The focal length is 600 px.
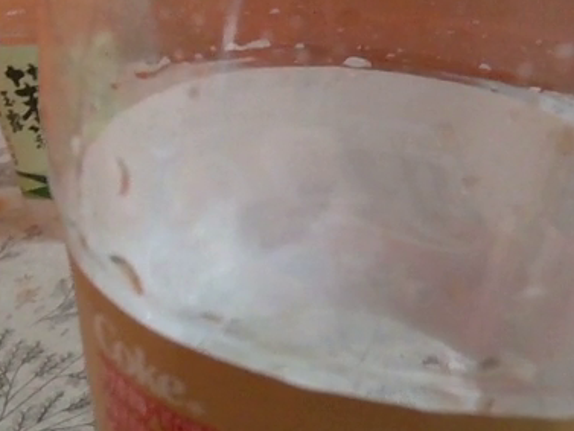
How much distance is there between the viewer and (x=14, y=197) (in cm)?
42.8

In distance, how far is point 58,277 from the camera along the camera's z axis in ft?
1.100

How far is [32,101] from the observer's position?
32.2 centimetres

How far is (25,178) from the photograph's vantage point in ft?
1.148

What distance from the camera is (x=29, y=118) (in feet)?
1.073

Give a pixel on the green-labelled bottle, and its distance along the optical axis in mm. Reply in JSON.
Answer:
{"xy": [11, 54], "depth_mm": 311}

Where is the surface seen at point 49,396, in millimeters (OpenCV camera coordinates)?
(-102, 78, 255)

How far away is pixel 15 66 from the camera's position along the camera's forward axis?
31.3 cm

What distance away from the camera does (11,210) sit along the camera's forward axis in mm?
409

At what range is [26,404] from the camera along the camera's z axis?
0.826ft
